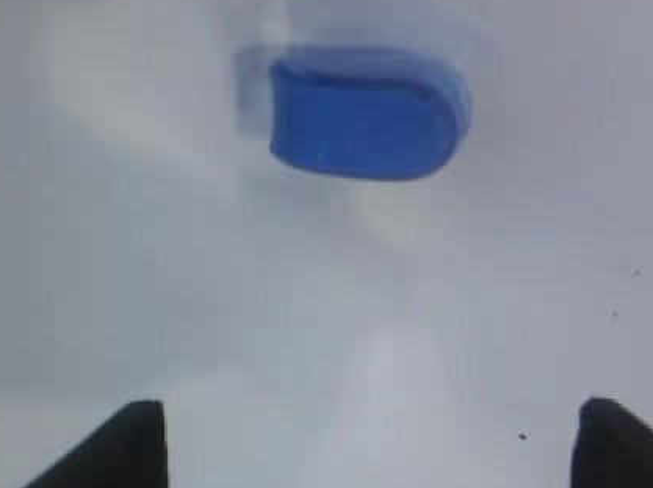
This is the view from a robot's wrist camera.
Projected onto the approach axis, the distance from the fingertips to the small blue pencil sharpener comes to 3.6 cm.
To center the small blue pencil sharpener on the tool axis, the gripper moves 0.2 cm to the left and 4.7 cm up.
